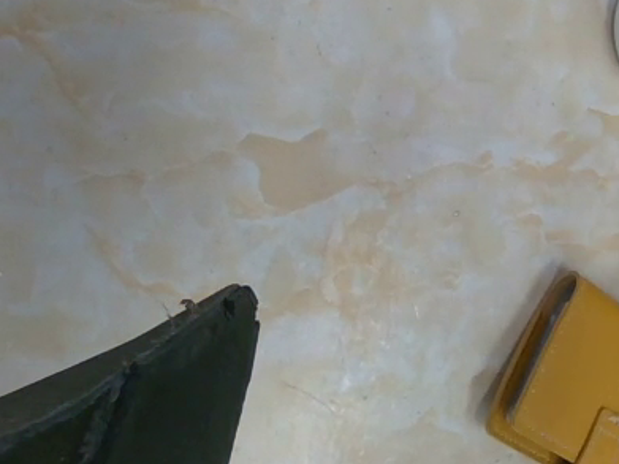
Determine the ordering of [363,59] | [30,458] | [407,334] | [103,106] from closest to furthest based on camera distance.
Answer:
[30,458] → [103,106] → [363,59] → [407,334]

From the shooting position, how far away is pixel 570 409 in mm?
280

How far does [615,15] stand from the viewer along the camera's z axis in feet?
0.918

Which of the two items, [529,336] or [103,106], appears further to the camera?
[529,336]

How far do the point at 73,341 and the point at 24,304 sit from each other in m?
0.019

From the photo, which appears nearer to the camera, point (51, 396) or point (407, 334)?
point (51, 396)

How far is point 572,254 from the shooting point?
0.959ft

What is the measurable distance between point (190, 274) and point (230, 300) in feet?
0.356

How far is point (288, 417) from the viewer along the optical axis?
26.6cm

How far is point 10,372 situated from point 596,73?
250mm

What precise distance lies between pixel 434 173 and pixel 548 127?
0.058 meters

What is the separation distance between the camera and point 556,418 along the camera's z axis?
278 millimetres

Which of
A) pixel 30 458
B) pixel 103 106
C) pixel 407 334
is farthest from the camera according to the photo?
pixel 407 334

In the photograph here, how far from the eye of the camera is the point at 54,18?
0.744 feet

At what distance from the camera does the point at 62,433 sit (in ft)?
0.280

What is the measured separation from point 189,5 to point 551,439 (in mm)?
219

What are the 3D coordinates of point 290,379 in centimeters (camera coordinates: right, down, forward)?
(-0.6, 5.5, 26.4)

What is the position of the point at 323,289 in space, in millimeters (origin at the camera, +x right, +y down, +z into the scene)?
(6, 21, 263)

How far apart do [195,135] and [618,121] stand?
184mm

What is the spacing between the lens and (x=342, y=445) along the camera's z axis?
0.274 metres

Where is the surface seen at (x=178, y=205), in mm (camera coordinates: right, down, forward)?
(-43, -9, 244)

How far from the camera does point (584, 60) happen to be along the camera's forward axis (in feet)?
0.922

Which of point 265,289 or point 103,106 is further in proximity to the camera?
point 265,289
